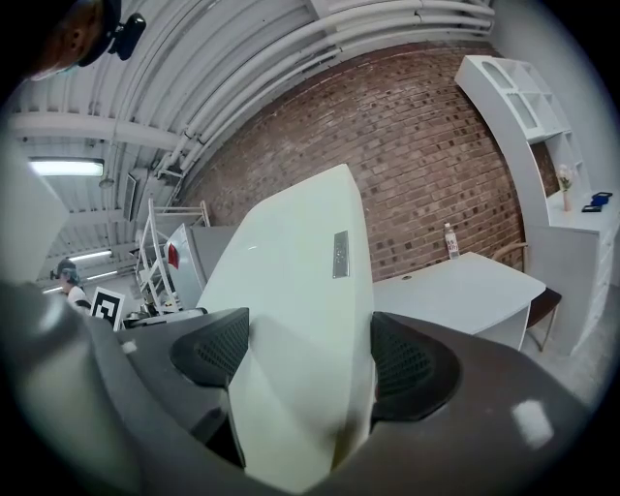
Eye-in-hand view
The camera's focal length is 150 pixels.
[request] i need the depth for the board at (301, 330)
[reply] 7.9 cm
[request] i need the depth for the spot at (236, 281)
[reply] 12.9 cm
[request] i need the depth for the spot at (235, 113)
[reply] 100.5 cm
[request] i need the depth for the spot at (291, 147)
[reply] 105.6 cm
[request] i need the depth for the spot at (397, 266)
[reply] 88.7 cm
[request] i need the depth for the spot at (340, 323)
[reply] 7.2 cm
